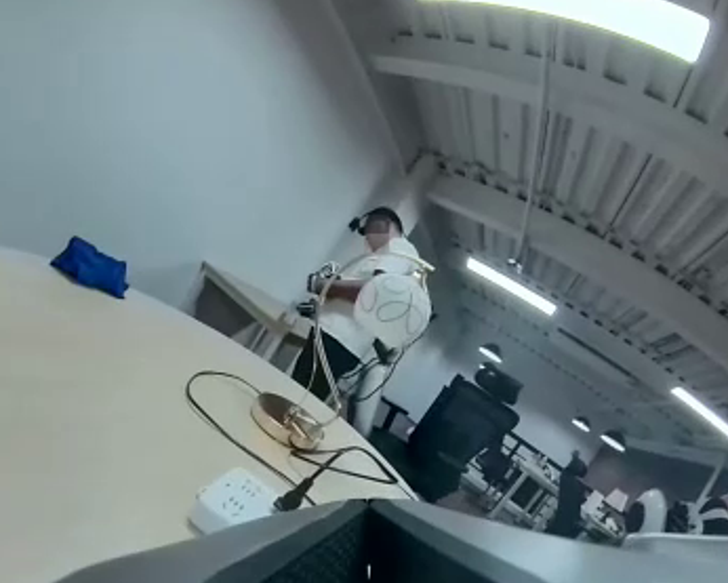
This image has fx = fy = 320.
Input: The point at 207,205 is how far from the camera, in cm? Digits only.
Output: 171.4
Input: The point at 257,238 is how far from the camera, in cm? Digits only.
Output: 209.2
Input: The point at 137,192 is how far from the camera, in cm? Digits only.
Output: 138.7
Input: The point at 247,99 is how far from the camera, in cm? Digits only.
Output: 161.5
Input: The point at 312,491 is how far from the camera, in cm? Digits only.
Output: 36.1
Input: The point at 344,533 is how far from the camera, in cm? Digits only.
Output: 7.9
